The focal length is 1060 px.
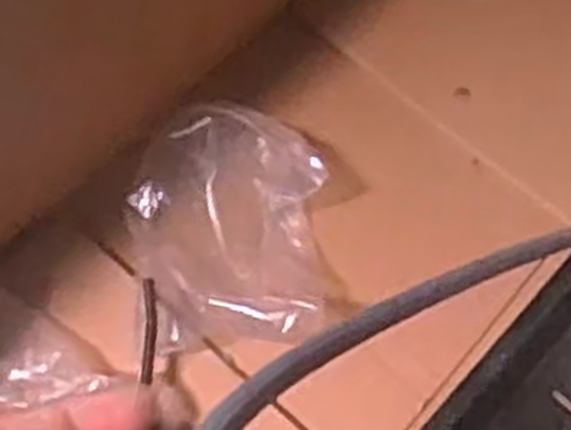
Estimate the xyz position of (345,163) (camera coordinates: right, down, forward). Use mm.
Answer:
(36, -31, 637)

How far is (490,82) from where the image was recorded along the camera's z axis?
0.660m

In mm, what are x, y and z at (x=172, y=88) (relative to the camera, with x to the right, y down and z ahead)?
(-69, -77, 646)

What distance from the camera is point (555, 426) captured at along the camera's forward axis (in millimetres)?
564

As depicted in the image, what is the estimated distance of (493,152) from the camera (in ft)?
2.116

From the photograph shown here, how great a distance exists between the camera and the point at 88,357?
56.2 cm

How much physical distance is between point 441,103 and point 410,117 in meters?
0.023

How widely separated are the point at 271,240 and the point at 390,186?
3.22 inches

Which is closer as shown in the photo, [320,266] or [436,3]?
[320,266]

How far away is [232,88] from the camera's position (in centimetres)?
65.3

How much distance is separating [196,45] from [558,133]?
9.04 inches

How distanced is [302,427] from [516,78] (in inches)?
10.20

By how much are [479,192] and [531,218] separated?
0.035 meters

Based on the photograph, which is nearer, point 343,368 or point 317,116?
point 343,368

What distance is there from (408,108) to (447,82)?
0.031 meters

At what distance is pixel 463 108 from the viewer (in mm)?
656

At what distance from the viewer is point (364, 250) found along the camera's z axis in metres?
0.611

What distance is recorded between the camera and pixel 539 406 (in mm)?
574

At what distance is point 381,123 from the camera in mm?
650

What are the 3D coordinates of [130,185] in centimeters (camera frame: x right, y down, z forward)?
(-8.6, -1.7, 59.7)

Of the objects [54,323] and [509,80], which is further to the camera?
[509,80]
